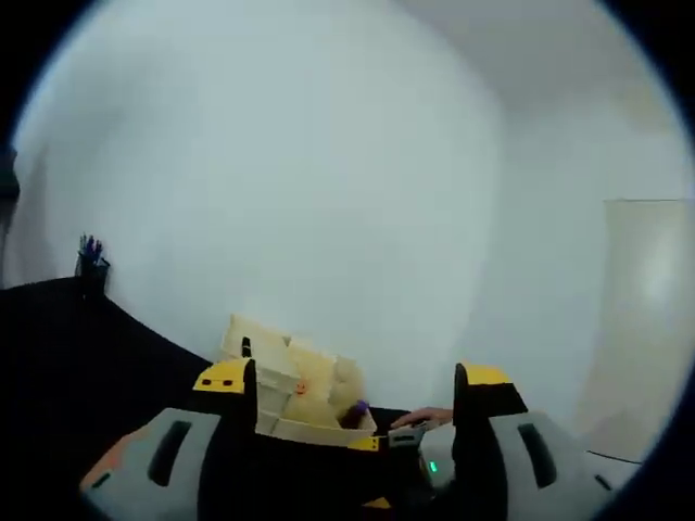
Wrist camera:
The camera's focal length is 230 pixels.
Relative to the camera, the small purple bottle at (356, 413) sits at a depth of 0.42 meters.
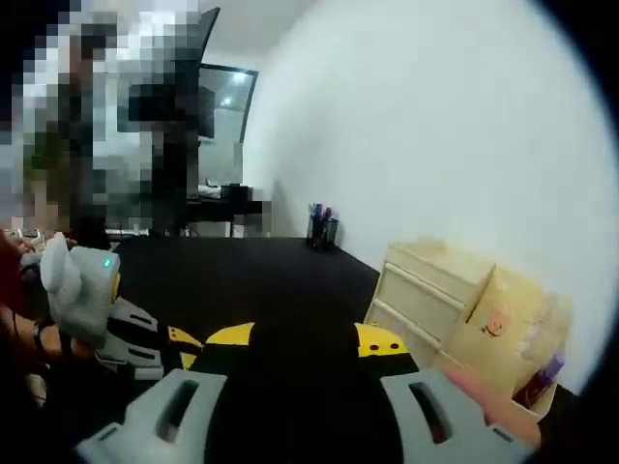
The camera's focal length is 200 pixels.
Relative to the camera, point (276, 203) sits at a depth of 1.19 meters.
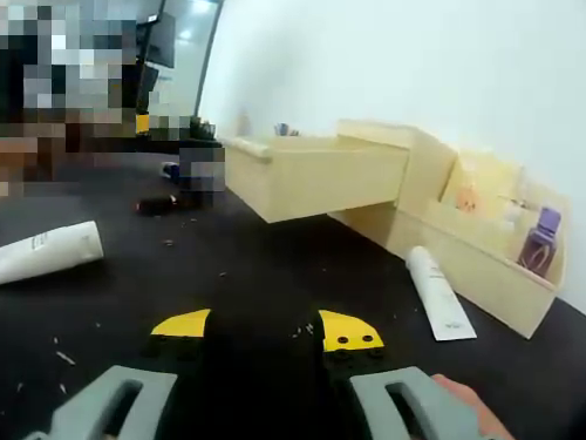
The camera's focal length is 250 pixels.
Relative to the camera, the drawer at (319, 180) sits at a depth of 0.20 meters.
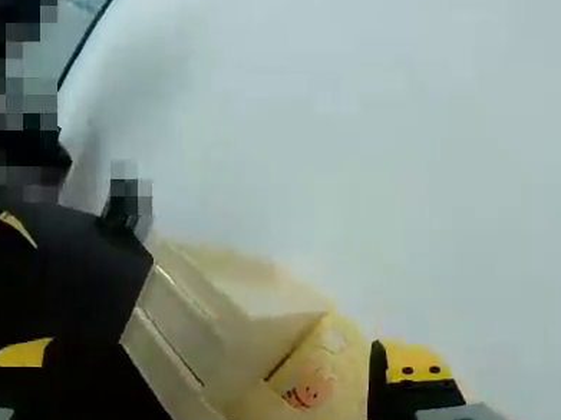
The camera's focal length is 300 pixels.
Relative to the camera, the chest at (244, 328) sits at a depth of 0.23 meters.
